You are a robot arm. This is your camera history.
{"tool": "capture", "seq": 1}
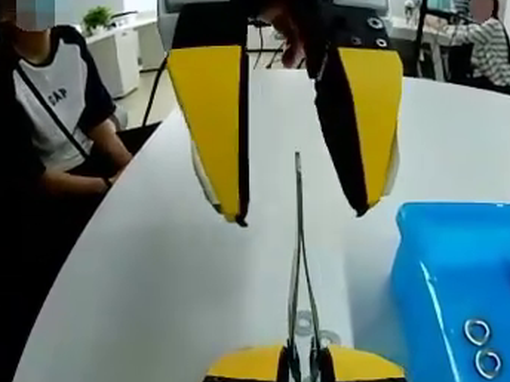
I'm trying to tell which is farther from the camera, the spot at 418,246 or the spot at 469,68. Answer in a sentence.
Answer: I think the spot at 469,68.
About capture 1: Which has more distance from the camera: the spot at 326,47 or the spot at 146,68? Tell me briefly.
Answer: Probably the spot at 146,68.
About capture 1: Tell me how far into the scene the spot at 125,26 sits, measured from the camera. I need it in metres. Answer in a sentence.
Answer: Its depth is about 3.09 meters.
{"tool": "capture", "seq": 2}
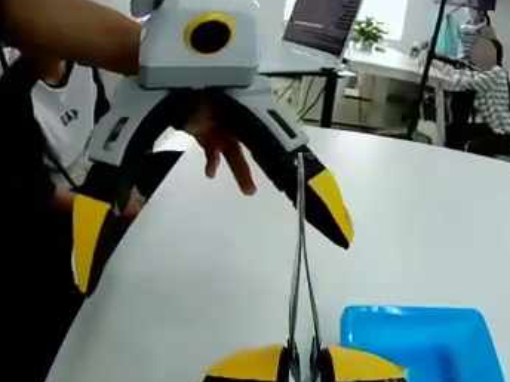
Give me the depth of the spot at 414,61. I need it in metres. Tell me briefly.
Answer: Approximately 2.28 meters.
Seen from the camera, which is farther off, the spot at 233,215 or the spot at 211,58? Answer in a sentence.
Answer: That's the spot at 233,215.
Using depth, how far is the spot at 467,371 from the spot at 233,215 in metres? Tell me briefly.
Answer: Straight line: 0.31 meters.
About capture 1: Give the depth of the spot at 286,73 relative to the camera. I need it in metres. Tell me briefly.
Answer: Estimated at 0.58 meters.
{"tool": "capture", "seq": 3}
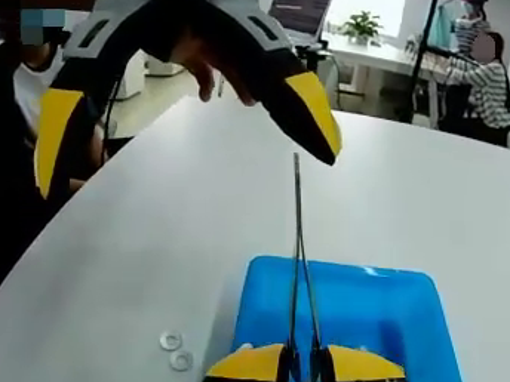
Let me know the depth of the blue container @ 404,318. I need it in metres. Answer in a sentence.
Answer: I'd estimate 0.19 meters.
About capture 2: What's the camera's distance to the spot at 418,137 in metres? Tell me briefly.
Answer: Maybe 2.17 meters.
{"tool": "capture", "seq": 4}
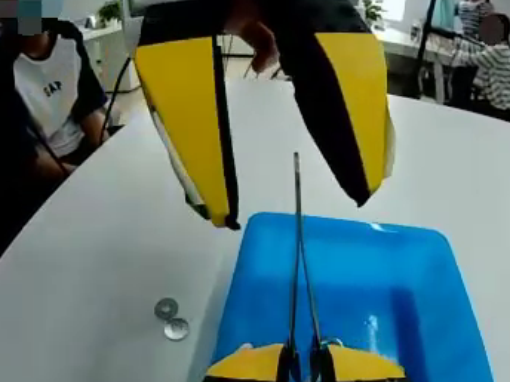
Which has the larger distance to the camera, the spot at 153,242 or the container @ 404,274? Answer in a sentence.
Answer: My answer is the spot at 153,242.
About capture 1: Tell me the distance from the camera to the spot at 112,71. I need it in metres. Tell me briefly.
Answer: About 2.83 meters from the camera.
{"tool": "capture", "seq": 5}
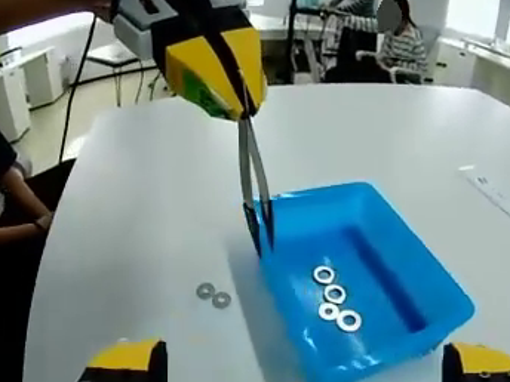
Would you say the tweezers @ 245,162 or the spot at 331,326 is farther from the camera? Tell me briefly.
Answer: Looks like the spot at 331,326.
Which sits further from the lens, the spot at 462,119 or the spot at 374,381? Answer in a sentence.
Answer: The spot at 462,119 is the farther one.
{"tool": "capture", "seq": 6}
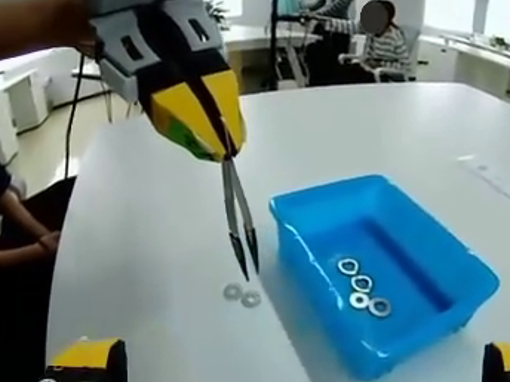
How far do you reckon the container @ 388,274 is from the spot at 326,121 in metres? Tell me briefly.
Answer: About 0.39 meters apart.
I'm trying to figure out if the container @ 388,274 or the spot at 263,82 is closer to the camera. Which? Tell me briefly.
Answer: the container @ 388,274
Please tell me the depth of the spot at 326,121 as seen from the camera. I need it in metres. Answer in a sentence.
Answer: Its depth is about 0.57 meters.
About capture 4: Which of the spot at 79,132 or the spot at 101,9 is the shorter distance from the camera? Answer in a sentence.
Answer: It's the spot at 79,132.
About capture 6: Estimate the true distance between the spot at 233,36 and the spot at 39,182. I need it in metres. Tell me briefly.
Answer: Looks like 1.88 meters.
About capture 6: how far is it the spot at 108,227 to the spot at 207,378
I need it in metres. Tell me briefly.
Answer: roughly 0.22 meters
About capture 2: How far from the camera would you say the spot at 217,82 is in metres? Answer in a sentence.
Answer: That's 0.19 meters.
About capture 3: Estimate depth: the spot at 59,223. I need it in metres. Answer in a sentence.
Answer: The spot at 59,223 sits about 0.29 meters away.
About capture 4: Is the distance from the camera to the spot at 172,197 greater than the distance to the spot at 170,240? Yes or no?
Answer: yes
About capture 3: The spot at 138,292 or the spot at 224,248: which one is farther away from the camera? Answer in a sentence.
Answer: I think the spot at 224,248.
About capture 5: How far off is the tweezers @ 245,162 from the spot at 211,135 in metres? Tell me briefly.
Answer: Best guess: 0.36 meters.
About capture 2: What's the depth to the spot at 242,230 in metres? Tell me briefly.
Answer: About 0.36 meters from the camera.
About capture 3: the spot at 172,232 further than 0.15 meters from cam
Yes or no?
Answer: yes
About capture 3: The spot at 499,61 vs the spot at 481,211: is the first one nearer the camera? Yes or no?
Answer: no
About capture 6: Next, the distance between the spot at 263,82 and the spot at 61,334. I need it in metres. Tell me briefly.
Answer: Around 2.76 meters.
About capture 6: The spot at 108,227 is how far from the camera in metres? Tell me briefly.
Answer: 0.34 meters or so.
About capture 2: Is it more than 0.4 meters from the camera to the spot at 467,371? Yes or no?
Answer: no
